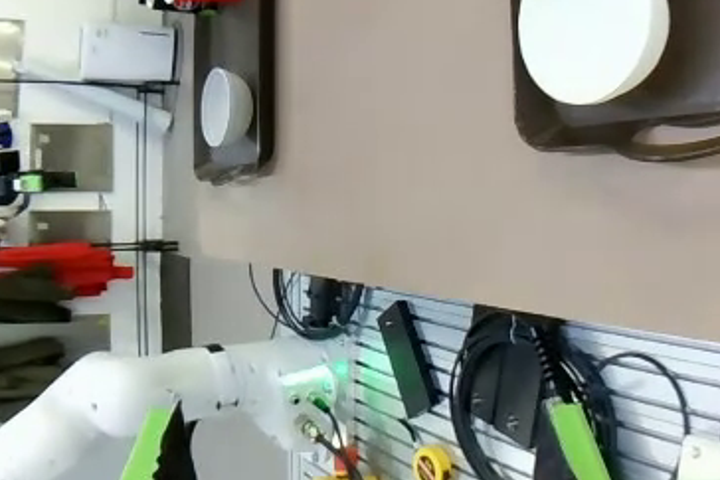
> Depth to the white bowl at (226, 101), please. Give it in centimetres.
The camera is 99.8cm from the white bowl at (226, 101).
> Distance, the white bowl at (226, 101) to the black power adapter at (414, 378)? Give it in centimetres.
It comes to 46.4cm.
